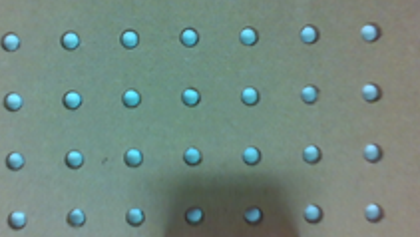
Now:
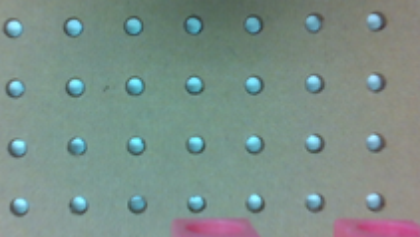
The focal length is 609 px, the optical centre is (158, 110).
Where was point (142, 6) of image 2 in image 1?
[140, 80]
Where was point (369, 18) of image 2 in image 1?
[365, 89]
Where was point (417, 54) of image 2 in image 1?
[412, 124]
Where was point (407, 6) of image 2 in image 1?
[402, 78]
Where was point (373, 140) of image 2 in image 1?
[370, 209]
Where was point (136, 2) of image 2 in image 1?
[134, 77]
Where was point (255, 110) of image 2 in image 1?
[253, 181]
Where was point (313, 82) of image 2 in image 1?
[310, 152]
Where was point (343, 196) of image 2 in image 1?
out of view
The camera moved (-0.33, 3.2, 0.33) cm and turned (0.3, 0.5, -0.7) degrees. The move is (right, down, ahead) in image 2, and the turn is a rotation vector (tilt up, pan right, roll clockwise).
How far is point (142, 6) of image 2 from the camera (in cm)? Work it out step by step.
In image 1: (140, 80)
Lens distortion: small
Corrected for the turn = (140, 80) rotated by (-0.3, -0.5, 0.7) degrees = (135, 83)
Disparity in y = 83 - 6 = 77 px
Pixels from centre = 83 - 110 = -27 px
Depth = (focal length · move down - pixels from centre · move ahead) / disparity = (609 · 3.2 - (-27) · 0.33) / 77 = (1948.8 - (-8.91)) / 77 = 1957.71 / 77 = 25.4 cm
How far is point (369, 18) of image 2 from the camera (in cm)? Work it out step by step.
In image 1: (365, 89)
Lens distortion: small
Corrected for the turn = (365, 89) rotated by (-0.3, -0.5, 0.7) degrees = (359, 95)
Disparity in y = 95 - 18 = 77 px
Pixels from centre = 95 - 110 = -15 px
Depth = (focal length · move down - pixels from centre · move ahead) / disparity = (609 · 3.2 - (-15) · 0.33) / 77 = (1948.8 - (-4.95)) / 77 = 1953.75 / 77 = 25.4 cm
